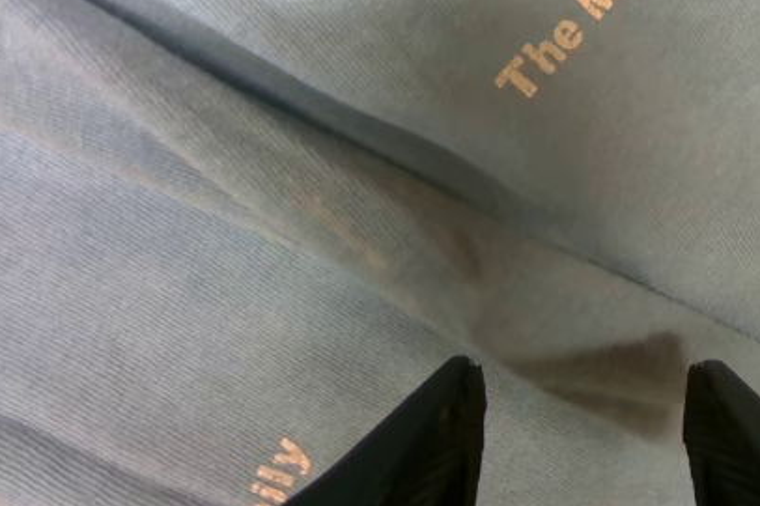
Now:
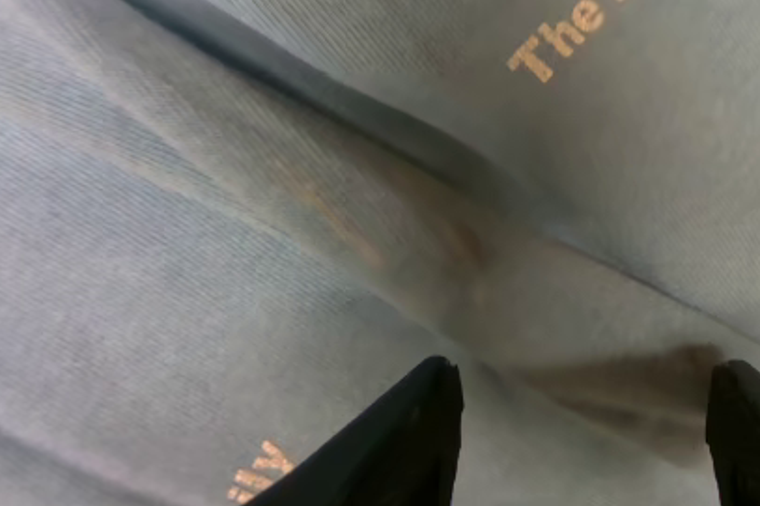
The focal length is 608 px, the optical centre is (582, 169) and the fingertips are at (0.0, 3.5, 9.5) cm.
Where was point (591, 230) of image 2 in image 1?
[579, 231]
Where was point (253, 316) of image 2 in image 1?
[269, 321]
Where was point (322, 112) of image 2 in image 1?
[328, 132]
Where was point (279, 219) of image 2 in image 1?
[291, 230]
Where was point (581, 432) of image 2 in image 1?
[574, 420]
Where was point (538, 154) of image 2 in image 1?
[528, 163]
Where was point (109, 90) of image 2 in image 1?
[137, 118]
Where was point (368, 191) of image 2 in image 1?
[372, 201]
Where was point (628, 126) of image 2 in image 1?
[610, 134]
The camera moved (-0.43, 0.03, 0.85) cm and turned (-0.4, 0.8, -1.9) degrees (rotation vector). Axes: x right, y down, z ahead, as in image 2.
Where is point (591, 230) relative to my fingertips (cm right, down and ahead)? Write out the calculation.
In image 1: (579, 231)
Lens distortion: small
With the camera's turn undone = (579, 231) rotated by (0.4, -0.8, 1.9) degrees = (569, 226)
Parallax in x = 569 - 591 = -22 px
Pixels from centre = 569 - 582 = -13 px
Depth = (focal length * move right - pixels from centre * move ahead) / parallax = (608 * (-0.43) - (-13) * 0.85) / (-22) = (-261.44 - (-11.05)) / (-22) = -250.39 / (-22) = 11.4 cm
Right of the camera = (x - centre x) * depth / focal length = (591 - 582) * 11.4 / 608 = 0.2 cm
Down from the camera = (y - centre y) * depth / focal length = (230 - 169) * 11.4 / 608 = 1.1 cm
From the fingertips = (right, down, depth) - fingertips = (0.2, 1.1, 11.4) - (0.0, 3.5, 9.5) = (0.2, -2.4, 1.9) cm
If I closed now, would that point be between the fingertips? no
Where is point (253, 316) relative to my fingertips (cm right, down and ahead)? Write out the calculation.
In image 1: (269, 321)
Lens distortion: small
With the camera's turn undone = (269, 321) rotated by (0.4, -0.8, 1.9) degrees = (254, 307)
Parallax in y = 307 - 316 = -9 px, too small to triangulate
Depth ≈ 10.5 cm
Right of the camera = (x - centre x) * depth / focal length = (253 - 582) * 10.5 / 608 = -5.7 cm
Down from the camera = (y - centre y) * depth / focal length = (316 - 169) * 10.5 / 608 = 2.5 cm
From the fingertips = (right, down, depth) - fingertips = (-5.7, 2.5, 10.5) - (0.0, 3.5, 9.5) = (-5.7, -1.0, 1.0) cm
If I closed now, would that point be between the fingertips? no
